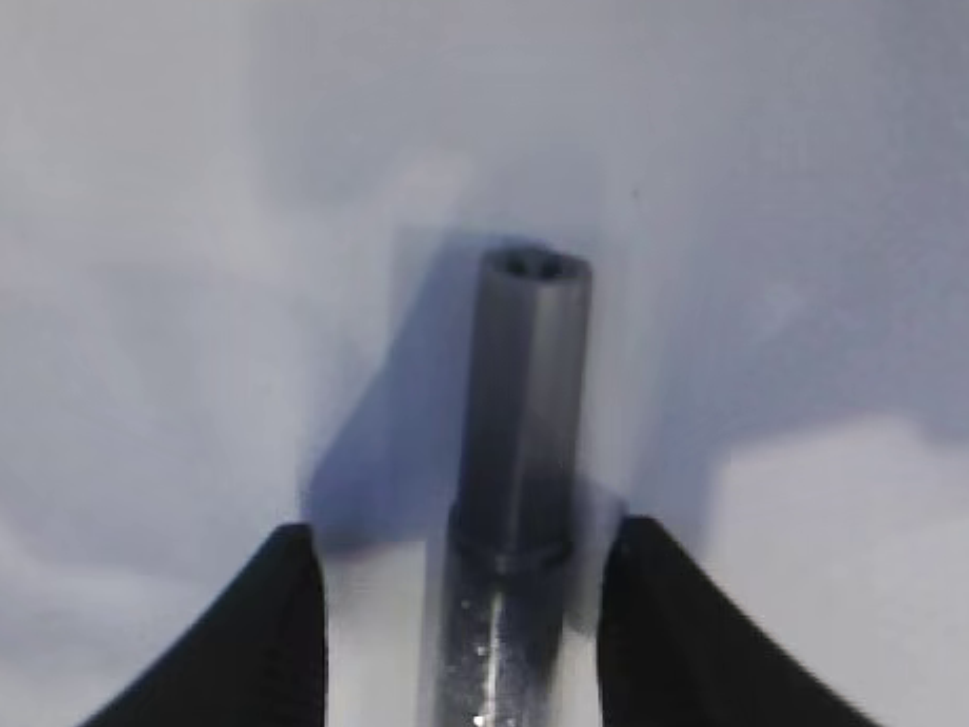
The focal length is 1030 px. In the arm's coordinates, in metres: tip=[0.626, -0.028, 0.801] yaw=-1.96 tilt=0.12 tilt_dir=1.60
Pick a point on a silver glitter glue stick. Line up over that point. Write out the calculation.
Silver glitter glue stick: at (504, 711)
Going straight down, the gripper lands at: (455, 549)
Gap right in the picture ≈ 0.006 m
Gap up in the picture ≈ -0.015 m
Picture right, in the arm's axes = (cos(yaw), sin(yaw)) = (cos(-1.96), sin(-1.96)) = (-0.379, -0.925)
Picture up, in the arm's axes = (-sin(yaw), cos(yaw)) = (0.925, -0.379)
Move = gap right * picture right + gap up * picture up = 0.006 * (-0.379, -0.925) + (-0.015) * (0.925, -0.379) = (-0.016, 0.000) m
Goal = tip + move = (0.626, -0.028) + (-0.016, 0.000) = (0.610, -0.028) m
Length of the move = sqrt((-0.016)^2 + 0.000^2) = 0.016 m
Already lined up (within 0.02 m)? 0.016 < 0.02, so yes
